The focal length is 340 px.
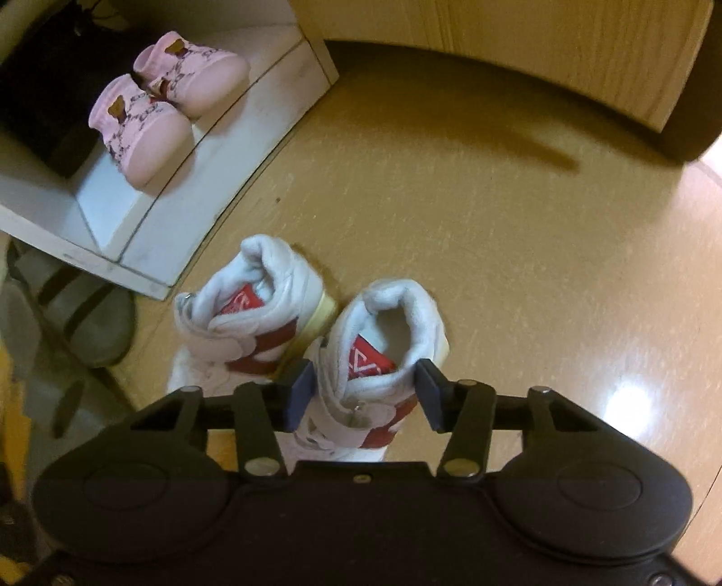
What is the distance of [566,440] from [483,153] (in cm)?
21.5

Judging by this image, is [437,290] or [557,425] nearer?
[557,425]

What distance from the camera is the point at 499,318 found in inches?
7.38

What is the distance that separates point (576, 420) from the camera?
7.2 cm

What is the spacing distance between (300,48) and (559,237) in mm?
261

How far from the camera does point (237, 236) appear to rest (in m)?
0.264

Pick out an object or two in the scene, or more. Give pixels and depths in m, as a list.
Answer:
- white shoe cabinet (188,235): 0.262 m
- open wood-grain cabinet door (540,59): 0.132 m
- glossy tan floor (519,253): 0.194 m

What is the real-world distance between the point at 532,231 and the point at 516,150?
69 millimetres

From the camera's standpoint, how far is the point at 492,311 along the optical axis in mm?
190

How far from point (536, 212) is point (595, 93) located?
0.299ft

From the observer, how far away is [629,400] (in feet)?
0.484

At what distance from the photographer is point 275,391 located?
97mm

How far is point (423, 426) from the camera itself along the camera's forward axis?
18.4 cm

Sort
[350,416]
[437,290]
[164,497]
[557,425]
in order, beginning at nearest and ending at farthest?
[164,497]
[557,425]
[350,416]
[437,290]

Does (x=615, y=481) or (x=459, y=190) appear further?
(x=459, y=190)

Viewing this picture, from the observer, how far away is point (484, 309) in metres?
0.192

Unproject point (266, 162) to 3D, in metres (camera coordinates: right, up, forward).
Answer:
(-0.093, 0.124, 0.282)

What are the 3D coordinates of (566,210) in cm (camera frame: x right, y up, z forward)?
(13.3, 5.7, 19.1)
